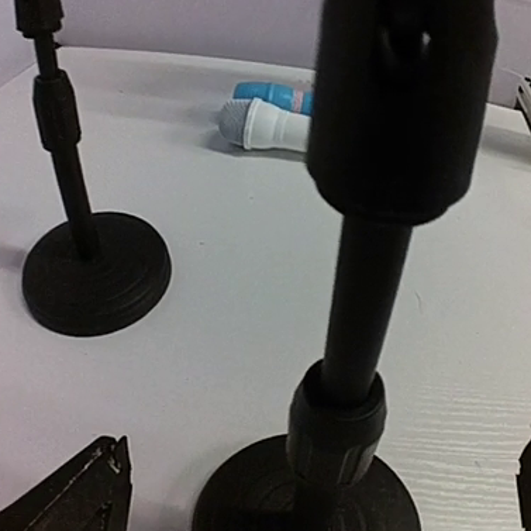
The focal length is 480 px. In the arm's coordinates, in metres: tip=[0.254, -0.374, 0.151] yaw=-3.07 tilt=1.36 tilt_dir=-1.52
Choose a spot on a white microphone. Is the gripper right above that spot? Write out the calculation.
White microphone: at (252, 124)
Spot straight below the gripper: below the image
Offset right in the image ≈ -0.059 m
Offset up in the image ≈ 0.351 m
Image right, in the arm's axes = (cos(yaw), sin(yaw)) = (cos(-3.07), sin(-3.07)) = (-0.997, -0.072)
Image up, in the arm's axes = (-sin(yaw), cos(yaw)) = (0.072, -0.997)
Move = offset right * image right + offset up * image up = -0.059 * (-0.997, -0.072) + 0.351 * (0.072, -0.997) = (0.084, -0.346) m
New position = tip + move = (0.254, -0.374) + (0.084, -0.346) = (0.338, -0.720) m
Length of the move = sqrt(0.084^2 + (-0.346)^2) = 0.356 m
Lined up (within 0.02 m)? 0.356 >= 0.02, so no
